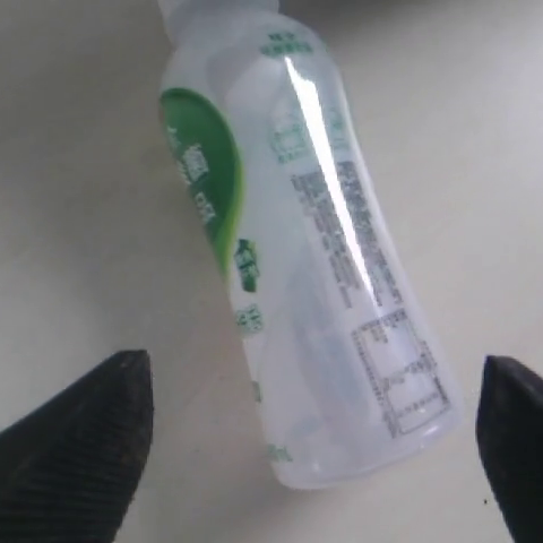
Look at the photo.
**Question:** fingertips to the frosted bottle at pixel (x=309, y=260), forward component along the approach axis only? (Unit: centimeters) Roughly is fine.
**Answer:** Still 5 centimeters.

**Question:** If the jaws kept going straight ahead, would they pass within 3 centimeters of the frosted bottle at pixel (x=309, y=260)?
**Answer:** Yes

